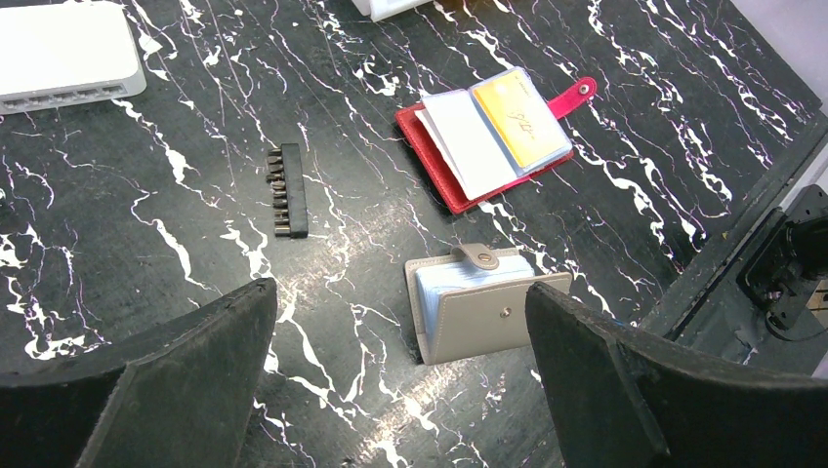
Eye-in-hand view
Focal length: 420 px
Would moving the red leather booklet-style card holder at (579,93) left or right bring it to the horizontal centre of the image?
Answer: left
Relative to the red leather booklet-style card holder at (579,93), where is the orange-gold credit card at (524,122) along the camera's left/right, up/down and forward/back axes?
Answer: 0.065 m to the left, 0.040 m down, 0.036 m back
